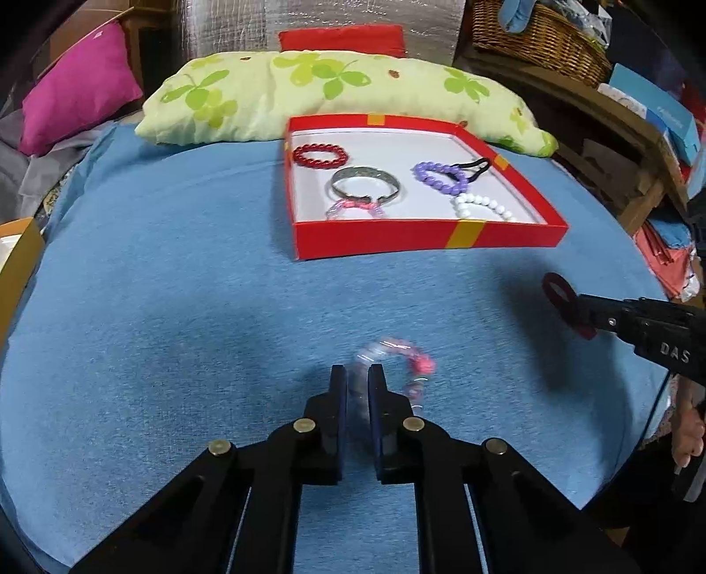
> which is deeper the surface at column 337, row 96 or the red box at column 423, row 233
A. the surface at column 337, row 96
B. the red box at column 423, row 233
A. the surface at column 337, row 96
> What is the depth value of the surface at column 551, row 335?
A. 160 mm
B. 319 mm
A. 160 mm
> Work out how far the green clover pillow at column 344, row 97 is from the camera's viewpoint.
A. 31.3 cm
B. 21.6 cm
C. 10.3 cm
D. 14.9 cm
A. 31.3 cm
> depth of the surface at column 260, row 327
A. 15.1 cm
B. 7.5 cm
A. 15.1 cm
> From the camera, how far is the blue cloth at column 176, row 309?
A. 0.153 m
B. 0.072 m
A. 0.153 m
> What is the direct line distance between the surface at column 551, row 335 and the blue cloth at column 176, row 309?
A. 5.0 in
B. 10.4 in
B. 10.4 in
